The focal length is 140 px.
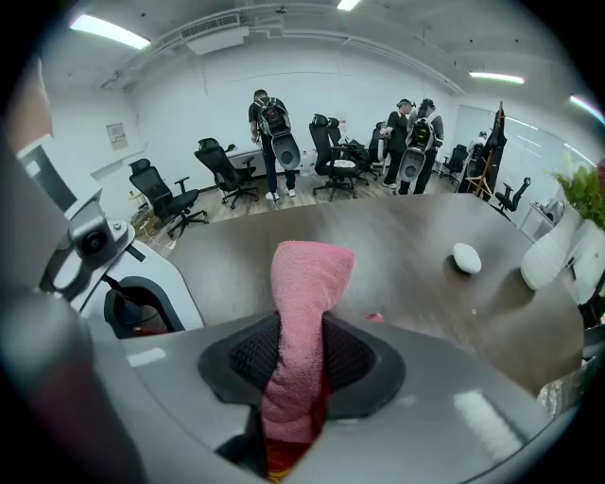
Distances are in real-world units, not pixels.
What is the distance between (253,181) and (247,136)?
907 mm

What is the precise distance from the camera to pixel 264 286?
0.19 meters

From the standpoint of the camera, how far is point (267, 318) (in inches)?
3.66

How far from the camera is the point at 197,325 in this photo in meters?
0.08

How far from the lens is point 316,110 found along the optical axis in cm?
215.0

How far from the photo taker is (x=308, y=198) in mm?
1995

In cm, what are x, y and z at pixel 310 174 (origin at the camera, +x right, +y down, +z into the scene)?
(17.7, -143.1, 279.8)

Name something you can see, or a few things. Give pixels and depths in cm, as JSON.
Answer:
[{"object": "cloth", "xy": [306, 273], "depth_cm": 11.1}]

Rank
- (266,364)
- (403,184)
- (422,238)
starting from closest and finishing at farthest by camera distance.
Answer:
1. (266,364)
2. (422,238)
3. (403,184)

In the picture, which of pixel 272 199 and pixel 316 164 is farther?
pixel 272 199

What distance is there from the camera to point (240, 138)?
89.80 inches

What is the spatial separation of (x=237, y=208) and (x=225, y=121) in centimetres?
186.5

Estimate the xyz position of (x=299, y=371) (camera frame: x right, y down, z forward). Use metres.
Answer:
(-0.002, 0.096, 0.085)

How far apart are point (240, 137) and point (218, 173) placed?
1.25m

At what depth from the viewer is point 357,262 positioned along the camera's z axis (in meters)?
0.21

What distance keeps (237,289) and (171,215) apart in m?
2.06

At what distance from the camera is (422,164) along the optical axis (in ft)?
4.72

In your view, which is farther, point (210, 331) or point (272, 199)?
point (272, 199)
